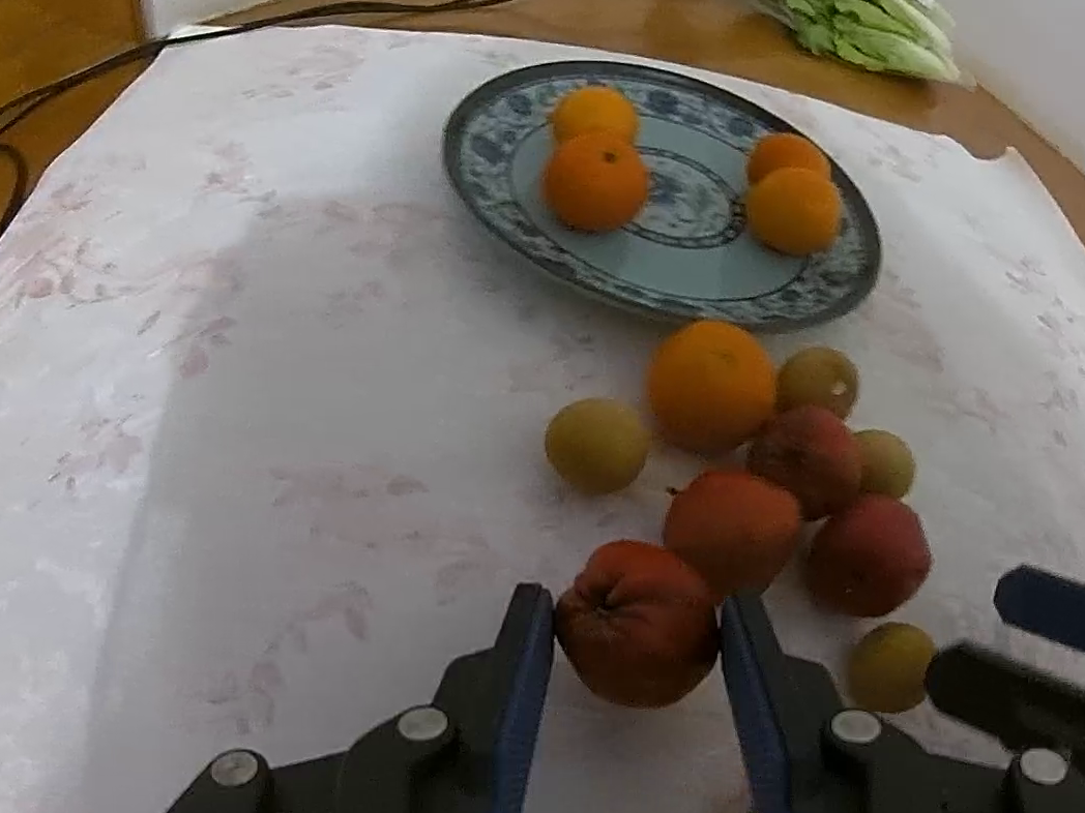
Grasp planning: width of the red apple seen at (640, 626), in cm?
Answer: Somewhere near 3.1cm.
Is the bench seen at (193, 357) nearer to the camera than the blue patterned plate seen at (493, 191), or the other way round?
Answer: That would be the bench.
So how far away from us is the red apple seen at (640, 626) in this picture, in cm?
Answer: Roughly 10.9cm.
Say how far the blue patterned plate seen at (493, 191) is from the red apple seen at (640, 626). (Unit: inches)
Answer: It comes to 6.4in.
